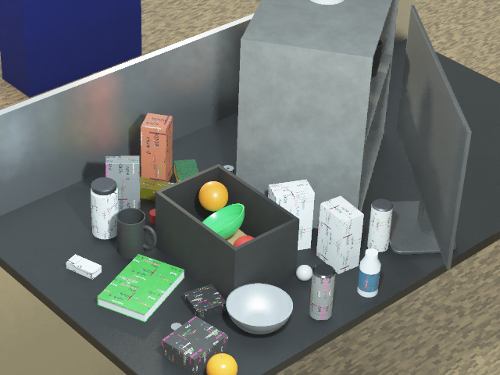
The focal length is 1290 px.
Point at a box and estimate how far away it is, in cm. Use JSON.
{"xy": [194, 344], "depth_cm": 285.6}
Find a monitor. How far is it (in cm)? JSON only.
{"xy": [429, 151], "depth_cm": 315.4}
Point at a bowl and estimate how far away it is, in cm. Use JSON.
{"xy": [226, 220], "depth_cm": 316.1}
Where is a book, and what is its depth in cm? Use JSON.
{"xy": [141, 287], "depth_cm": 305.1}
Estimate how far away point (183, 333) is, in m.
2.885
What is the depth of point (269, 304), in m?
3.026
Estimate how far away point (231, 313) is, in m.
2.976
